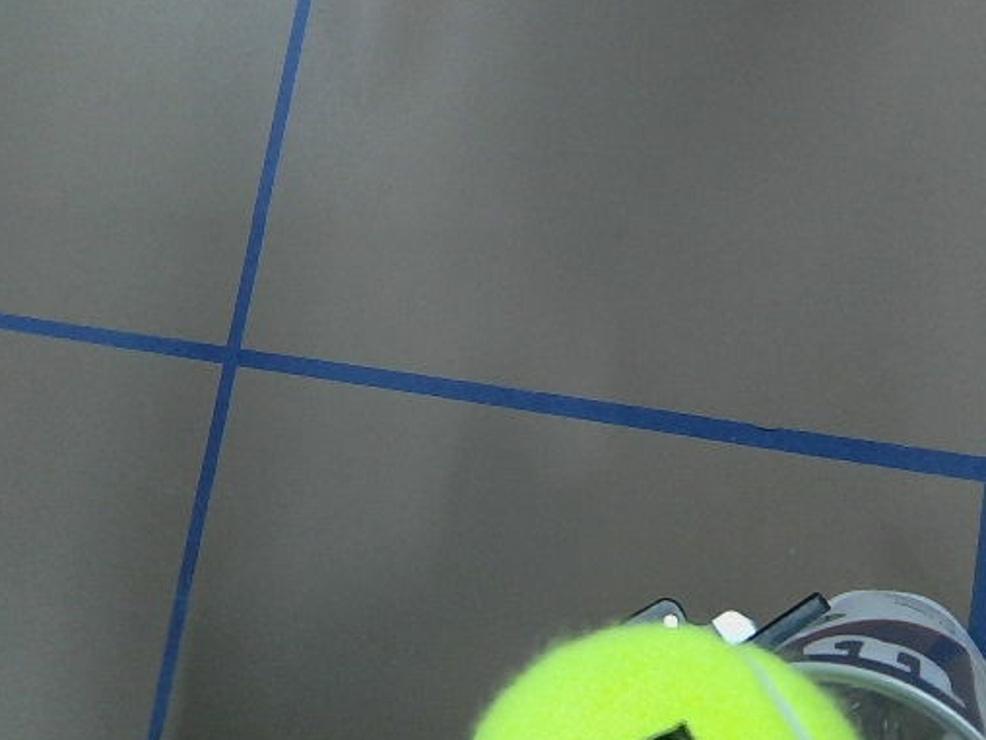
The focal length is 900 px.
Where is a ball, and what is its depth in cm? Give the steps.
Pixel: (635, 717)
Endpoints: (482, 716), (843, 716)
Span in pixels = 843 - 482 = 361 px
Physical span: about 4.6 cm
Distance = focal length * physical span / span in pixels = 900 * 4.6 / 361 = 11.5 cm
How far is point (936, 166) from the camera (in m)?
0.385
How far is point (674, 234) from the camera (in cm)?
42.5
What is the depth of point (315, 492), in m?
0.479
